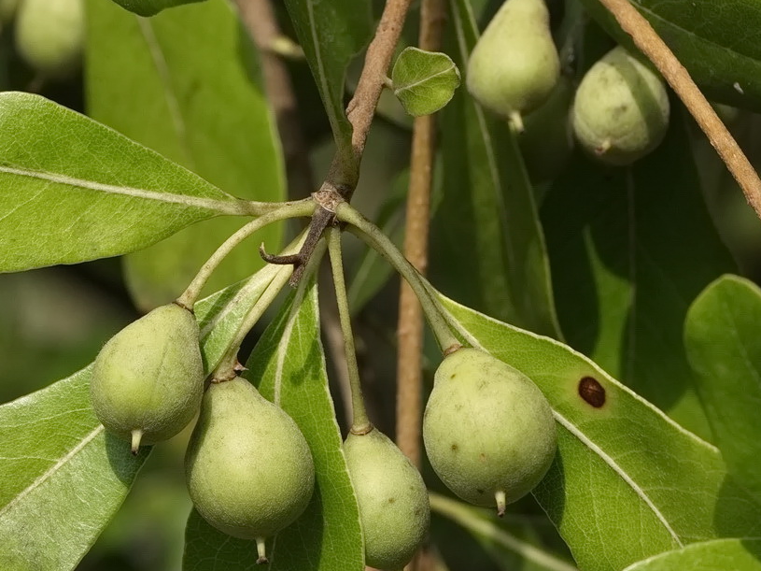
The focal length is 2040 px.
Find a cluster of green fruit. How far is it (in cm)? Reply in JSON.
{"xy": [279, 459], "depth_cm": 19.2}
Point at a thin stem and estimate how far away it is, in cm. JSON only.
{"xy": [347, 335], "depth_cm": 20.3}
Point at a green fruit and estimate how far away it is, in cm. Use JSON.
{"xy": [246, 464], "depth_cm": 19.2}
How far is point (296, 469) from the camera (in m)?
0.194
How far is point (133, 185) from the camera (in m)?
0.209
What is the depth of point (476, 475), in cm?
19.5
